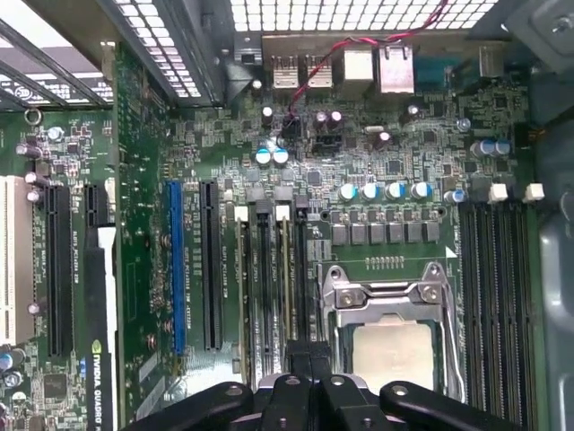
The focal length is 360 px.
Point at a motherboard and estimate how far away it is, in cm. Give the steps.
Location: (368, 226)
Endpoints: (32, 238), (535, 237)
Span in the image = sqrt((535 - 32)**2 + (238 - 237)**2) = 503 px
Real span ~ 28.2 cm
Distance = focal length * real span / span in the image = 360 * 28.2 / 503 = 20.2 cm
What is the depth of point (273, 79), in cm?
18.8
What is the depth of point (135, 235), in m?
0.138
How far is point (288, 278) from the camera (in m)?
0.196
